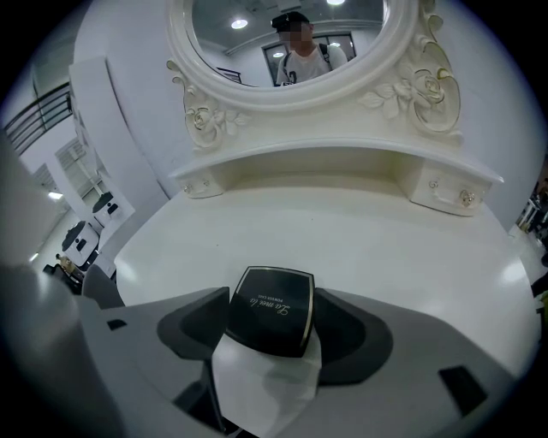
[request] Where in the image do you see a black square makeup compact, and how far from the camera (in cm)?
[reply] (270, 310), 10.1 centimetres
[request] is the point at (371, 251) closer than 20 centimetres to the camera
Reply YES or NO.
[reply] YES
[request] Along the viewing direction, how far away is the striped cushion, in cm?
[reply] not in the image
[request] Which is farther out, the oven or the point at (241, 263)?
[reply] not visible
